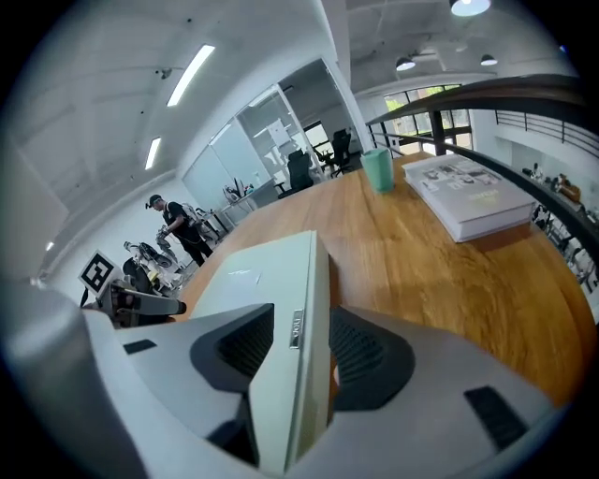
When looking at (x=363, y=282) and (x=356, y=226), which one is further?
(x=356, y=226)

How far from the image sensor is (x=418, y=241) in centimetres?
18.1

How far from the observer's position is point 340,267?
8.92 inches

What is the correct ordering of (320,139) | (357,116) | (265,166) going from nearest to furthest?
(357,116) < (265,166) < (320,139)

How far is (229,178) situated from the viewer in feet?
10.651

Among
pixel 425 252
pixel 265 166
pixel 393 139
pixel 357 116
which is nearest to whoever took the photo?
pixel 425 252

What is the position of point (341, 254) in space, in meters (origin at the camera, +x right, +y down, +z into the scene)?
(0.074, 0.033, 0.246)

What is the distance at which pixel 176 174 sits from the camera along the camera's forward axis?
12.088 ft

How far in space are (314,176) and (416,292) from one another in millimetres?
2857

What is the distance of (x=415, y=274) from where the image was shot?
0.495ft

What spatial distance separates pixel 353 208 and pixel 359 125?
2.459 meters

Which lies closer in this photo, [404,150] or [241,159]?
[241,159]

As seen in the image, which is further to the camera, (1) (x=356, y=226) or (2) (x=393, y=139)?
(2) (x=393, y=139)

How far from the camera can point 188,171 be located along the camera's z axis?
346.1cm

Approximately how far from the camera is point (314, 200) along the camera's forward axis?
506 millimetres

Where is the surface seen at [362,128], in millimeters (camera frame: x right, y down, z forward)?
(1032, -1775, 1869)

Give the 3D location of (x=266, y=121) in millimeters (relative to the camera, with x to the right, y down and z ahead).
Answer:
(-634, -2191, 2198)

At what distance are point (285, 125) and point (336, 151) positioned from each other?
45.67 inches

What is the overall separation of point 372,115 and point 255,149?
158.64 inches

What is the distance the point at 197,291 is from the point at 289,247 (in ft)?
1.354

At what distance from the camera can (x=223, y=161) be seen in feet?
9.795

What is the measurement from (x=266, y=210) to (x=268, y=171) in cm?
258.9

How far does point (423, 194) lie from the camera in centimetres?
22.8
